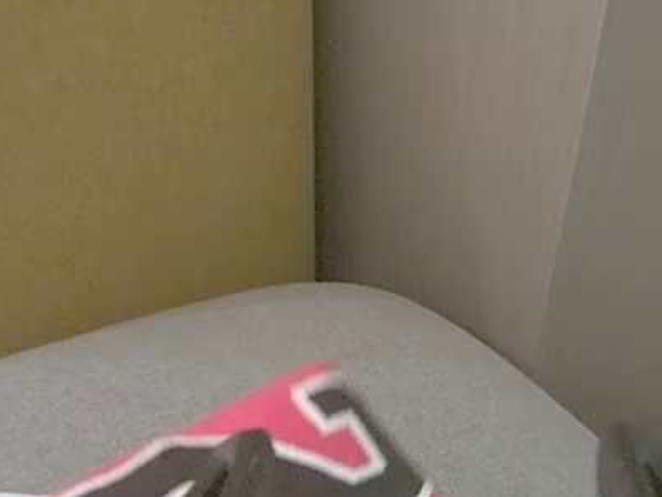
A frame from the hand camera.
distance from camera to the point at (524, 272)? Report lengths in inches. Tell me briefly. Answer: 15.8 inches or so.
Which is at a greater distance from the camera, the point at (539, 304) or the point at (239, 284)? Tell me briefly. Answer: That's the point at (239, 284).
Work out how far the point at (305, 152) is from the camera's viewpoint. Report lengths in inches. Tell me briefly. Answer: 19.3 inches, roughly.
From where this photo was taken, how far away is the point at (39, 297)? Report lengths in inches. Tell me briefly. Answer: 17.4 inches or so.
